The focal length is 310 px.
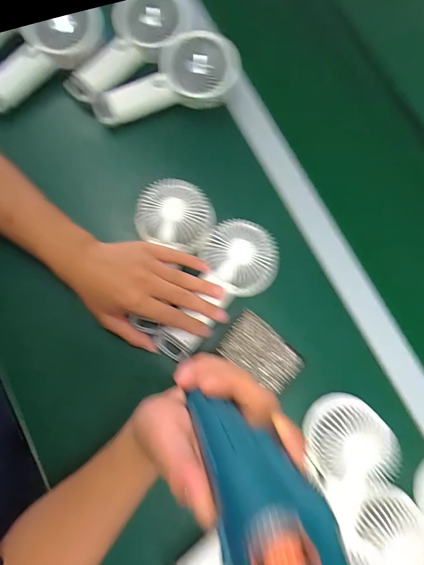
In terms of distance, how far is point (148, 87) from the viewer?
400 mm

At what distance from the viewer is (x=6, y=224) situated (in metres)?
0.335

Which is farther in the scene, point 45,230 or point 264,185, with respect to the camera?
point 264,185

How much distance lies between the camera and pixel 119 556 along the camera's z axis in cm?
33.8

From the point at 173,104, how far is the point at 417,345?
2.602ft

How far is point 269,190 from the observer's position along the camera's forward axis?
0.400 metres

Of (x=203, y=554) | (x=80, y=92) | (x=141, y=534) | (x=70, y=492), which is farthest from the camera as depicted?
(x=80, y=92)

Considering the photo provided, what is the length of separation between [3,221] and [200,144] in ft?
0.827

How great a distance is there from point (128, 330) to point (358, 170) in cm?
43.8

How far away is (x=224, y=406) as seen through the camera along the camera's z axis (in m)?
0.195

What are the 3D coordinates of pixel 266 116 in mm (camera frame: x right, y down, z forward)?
(72, -217, 408)

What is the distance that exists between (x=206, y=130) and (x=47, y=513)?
1.427 ft

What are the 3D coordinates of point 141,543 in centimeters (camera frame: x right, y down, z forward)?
(-7.8, 28.9, 34.5)

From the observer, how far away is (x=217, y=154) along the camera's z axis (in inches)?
16.15

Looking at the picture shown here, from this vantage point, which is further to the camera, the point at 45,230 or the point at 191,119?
the point at 191,119

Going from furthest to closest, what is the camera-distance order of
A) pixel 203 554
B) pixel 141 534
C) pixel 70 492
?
pixel 141 534
pixel 203 554
pixel 70 492

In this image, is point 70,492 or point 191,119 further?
point 191,119

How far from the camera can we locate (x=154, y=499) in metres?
0.365

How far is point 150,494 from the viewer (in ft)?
1.206

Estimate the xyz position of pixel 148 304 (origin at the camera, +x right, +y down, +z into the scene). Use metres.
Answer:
(-0.065, 0.023, 0.320)

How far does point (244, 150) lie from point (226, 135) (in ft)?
0.091

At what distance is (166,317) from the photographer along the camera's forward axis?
1.066 ft

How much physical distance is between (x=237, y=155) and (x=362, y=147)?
18.9cm
